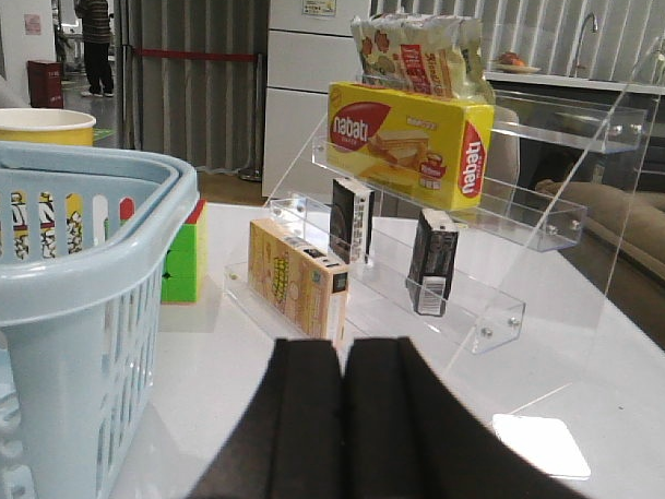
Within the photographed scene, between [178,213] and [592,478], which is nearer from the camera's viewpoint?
[178,213]

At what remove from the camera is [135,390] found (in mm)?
359

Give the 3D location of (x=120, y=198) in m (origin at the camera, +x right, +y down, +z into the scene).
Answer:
(-0.156, -0.038, 0.397)

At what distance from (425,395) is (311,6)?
3.278 meters

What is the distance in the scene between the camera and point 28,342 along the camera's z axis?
217mm

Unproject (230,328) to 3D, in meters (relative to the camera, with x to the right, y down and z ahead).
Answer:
(-0.101, 0.078, 0.540)

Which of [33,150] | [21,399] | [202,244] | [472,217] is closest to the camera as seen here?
[21,399]

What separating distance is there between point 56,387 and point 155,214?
0.091m

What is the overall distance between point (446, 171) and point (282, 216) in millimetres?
216

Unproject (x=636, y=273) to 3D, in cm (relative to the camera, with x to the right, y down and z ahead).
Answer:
(66.8, 5.2, 119.6)

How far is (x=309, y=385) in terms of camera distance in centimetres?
9.6

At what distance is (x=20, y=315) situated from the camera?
201mm

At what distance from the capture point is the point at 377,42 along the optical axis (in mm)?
543

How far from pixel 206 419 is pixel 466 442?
1.205 ft

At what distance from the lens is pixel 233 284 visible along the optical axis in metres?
0.616

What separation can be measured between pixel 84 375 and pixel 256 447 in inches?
7.87

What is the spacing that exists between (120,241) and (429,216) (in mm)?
259

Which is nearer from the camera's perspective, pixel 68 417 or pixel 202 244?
pixel 68 417

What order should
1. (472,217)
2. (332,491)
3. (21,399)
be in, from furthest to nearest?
1. (472,217)
2. (21,399)
3. (332,491)

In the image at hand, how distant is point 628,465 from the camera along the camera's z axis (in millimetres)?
404

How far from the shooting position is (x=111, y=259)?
223 mm

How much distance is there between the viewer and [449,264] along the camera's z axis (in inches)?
16.50

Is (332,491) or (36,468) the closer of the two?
(332,491)
